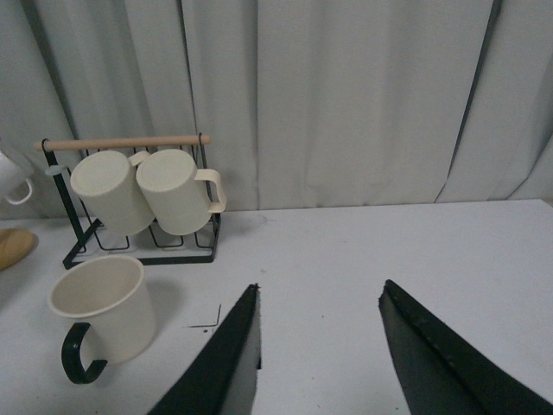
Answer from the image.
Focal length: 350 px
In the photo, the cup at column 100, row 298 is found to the left of the gripper.
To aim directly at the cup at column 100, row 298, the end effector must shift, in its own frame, down.
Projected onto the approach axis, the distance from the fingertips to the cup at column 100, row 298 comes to 22.5 cm.
